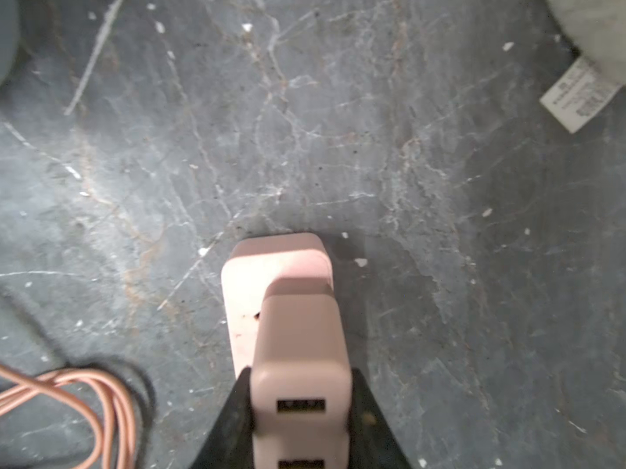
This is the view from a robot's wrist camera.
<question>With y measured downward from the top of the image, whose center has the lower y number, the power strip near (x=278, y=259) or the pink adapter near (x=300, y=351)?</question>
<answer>The power strip</answer>
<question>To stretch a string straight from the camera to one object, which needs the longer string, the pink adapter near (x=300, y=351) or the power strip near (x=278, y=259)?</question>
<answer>The power strip</answer>
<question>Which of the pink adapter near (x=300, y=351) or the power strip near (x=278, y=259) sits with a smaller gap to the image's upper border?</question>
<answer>The power strip</answer>
